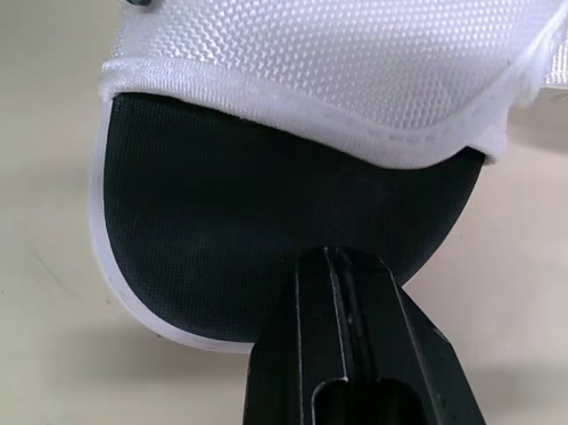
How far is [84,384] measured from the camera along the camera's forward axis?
95mm

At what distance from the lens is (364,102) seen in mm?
86

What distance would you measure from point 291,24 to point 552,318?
0.109 m

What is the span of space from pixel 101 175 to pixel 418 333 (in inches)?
2.77

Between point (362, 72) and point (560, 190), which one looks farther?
point (560, 190)

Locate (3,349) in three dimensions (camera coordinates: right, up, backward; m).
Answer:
(-0.060, -0.029, -0.095)

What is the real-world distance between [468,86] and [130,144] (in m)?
0.070

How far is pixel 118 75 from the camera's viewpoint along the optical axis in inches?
3.44

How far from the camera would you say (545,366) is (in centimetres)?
12.1

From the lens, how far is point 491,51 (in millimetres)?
90

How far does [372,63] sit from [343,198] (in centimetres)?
3.0

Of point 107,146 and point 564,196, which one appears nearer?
point 107,146

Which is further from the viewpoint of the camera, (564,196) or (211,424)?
(564,196)

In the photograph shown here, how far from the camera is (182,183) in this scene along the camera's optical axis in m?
0.096

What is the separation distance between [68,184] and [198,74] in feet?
0.136

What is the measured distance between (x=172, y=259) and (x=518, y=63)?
84mm

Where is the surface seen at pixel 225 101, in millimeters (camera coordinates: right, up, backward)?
(-11, 21, -85)

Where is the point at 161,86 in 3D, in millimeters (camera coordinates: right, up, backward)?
(-23, 24, -85)

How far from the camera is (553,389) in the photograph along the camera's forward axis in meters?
0.121

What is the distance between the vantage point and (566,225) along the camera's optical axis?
0.436 ft

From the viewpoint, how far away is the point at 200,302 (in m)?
0.097
